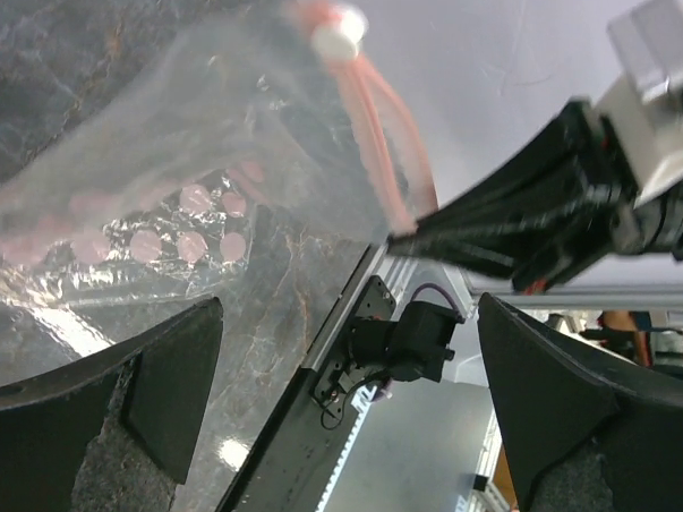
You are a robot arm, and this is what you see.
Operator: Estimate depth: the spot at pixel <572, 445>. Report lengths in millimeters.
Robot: about 84 mm
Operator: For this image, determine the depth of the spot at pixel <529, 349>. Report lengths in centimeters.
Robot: about 10.4 cm
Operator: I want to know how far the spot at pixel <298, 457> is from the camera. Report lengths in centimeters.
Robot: about 51.5 cm
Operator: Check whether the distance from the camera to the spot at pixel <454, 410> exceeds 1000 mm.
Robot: no
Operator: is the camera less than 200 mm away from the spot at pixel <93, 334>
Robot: no
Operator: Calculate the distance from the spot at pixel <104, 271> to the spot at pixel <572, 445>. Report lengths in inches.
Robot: about 14.8 in
